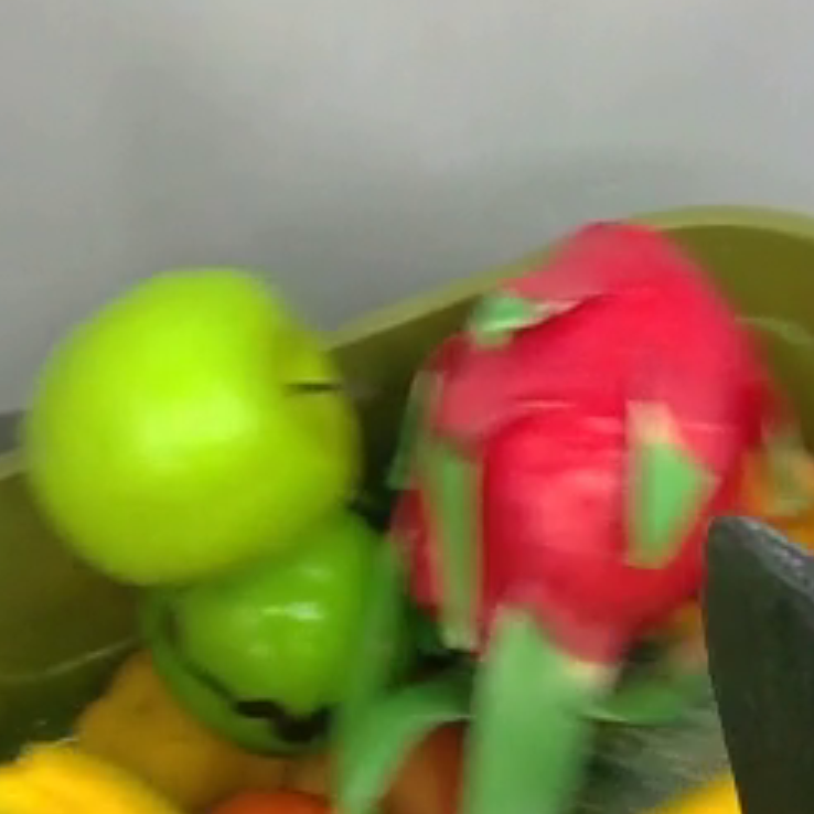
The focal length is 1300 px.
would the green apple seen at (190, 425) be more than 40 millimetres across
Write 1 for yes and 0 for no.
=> 1
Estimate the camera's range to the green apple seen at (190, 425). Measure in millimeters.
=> About 319 millimetres from the camera.
